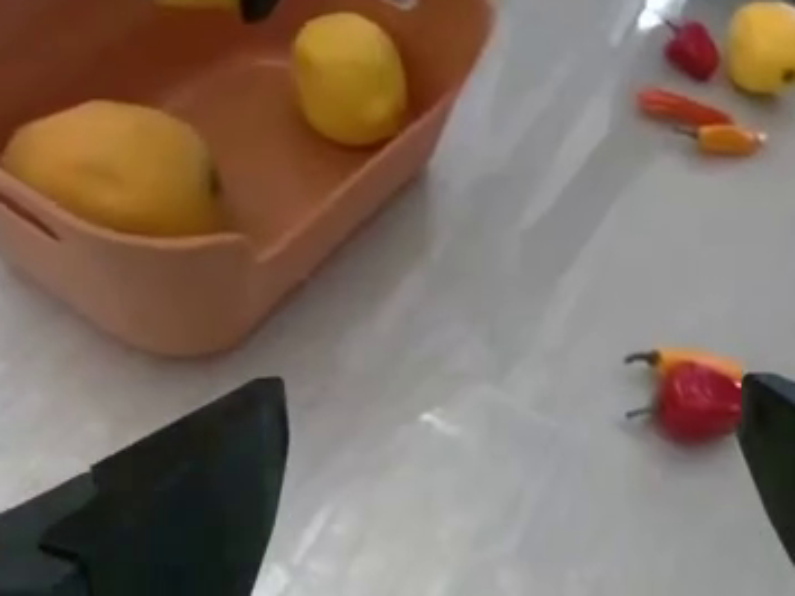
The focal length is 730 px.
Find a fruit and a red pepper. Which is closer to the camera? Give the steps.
Fruit: at (110, 157), depth: about 24.1 cm
Red pepper: at (693, 52), depth: about 43.8 cm
Compare the depths: 24.1 < 43.8
Closer: fruit
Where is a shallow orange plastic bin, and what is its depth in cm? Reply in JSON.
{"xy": [41, 39], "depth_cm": 27.7}
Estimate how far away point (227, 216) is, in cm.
29.9
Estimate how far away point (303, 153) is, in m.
0.336
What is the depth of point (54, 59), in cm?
28.5
